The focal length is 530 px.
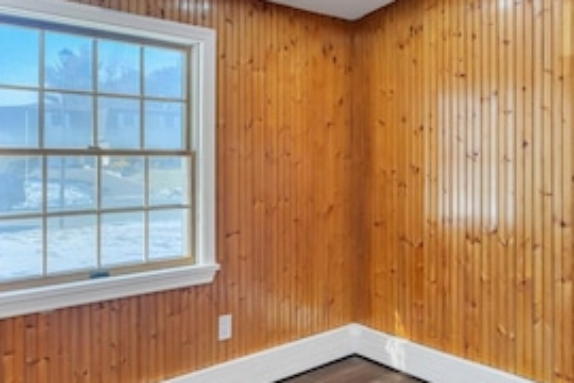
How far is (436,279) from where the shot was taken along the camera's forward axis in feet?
11.0

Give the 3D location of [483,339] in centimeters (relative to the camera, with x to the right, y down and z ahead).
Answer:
(112, 83, 312)

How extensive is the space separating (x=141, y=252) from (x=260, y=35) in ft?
4.74

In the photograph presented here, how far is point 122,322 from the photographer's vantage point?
268 centimetres

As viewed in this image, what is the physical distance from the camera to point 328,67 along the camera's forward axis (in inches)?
140

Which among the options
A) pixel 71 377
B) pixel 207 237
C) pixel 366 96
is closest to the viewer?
pixel 71 377

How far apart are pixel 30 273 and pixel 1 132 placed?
65 cm

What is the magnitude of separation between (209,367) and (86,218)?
1.09 m

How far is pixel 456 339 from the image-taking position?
3264 millimetres

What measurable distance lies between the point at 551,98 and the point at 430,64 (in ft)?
2.57

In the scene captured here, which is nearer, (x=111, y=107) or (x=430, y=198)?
(x=111, y=107)

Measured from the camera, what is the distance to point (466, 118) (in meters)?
3.13

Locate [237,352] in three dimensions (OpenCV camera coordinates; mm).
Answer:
(-295, 920, 3156)

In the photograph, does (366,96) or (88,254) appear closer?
(88,254)

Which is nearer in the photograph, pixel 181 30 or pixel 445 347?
pixel 181 30

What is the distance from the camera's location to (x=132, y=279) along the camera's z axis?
268 centimetres

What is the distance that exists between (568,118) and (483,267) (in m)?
0.95

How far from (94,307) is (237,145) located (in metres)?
1.16

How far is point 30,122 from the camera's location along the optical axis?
2.38 metres

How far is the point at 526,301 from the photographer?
294 cm

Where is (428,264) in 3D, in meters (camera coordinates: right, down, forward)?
(0.88, 0.45, 3.39)

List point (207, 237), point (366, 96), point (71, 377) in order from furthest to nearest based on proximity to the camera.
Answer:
point (366, 96), point (207, 237), point (71, 377)

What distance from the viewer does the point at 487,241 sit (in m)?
3.08
